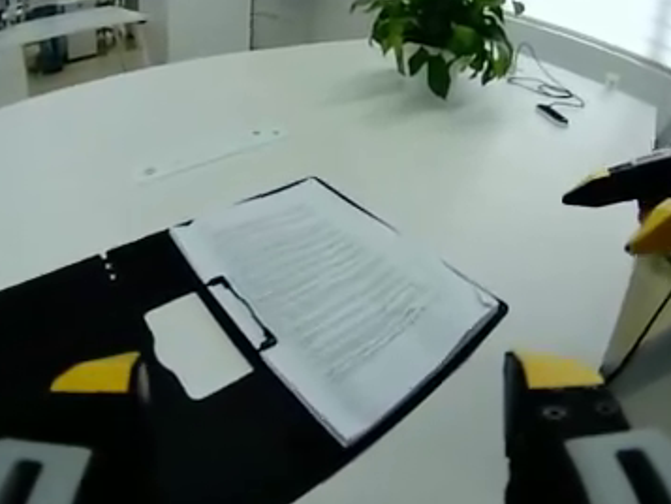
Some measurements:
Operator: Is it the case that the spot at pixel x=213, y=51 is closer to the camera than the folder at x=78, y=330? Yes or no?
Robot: no
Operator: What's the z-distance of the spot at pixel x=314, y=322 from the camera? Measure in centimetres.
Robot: 35.2 centimetres
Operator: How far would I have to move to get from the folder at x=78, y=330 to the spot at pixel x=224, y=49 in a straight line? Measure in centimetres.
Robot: 302.6 centimetres
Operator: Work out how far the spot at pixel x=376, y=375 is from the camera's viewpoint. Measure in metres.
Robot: 0.314 metres
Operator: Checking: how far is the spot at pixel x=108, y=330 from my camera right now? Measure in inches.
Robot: 12.6 inches
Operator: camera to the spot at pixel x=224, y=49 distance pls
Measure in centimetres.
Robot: 275.6 centimetres
